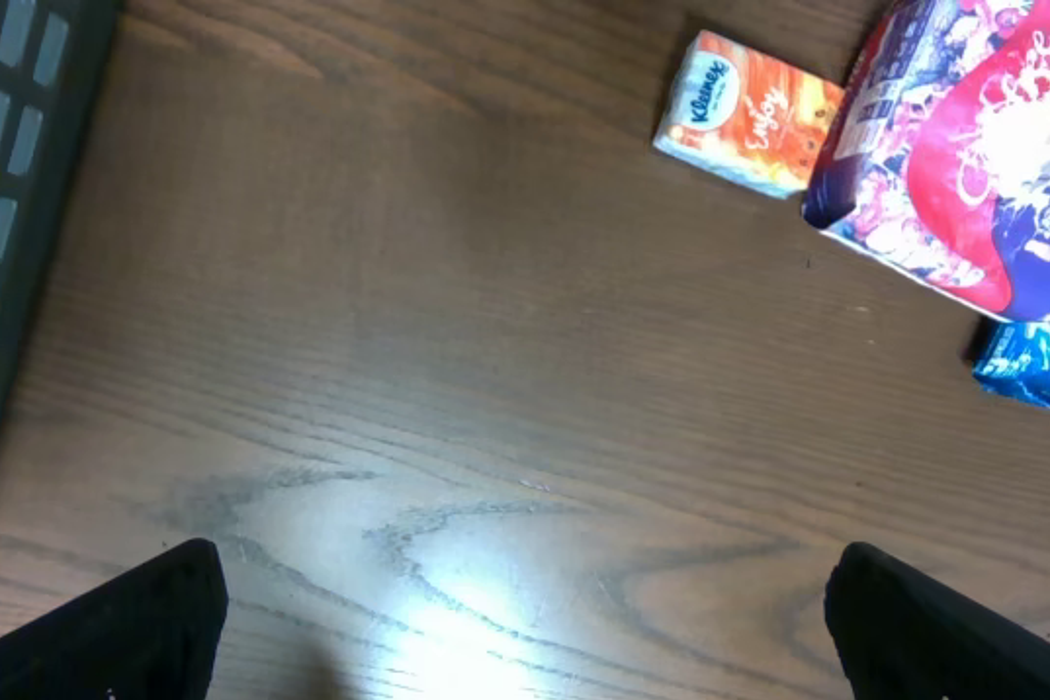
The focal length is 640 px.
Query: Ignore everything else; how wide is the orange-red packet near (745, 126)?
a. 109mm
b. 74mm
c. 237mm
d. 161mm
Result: b
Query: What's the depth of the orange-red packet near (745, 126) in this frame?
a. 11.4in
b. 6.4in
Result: a
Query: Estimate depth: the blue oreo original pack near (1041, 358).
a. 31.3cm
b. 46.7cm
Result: a
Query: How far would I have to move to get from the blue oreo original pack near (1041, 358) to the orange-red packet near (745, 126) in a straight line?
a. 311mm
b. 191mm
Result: b
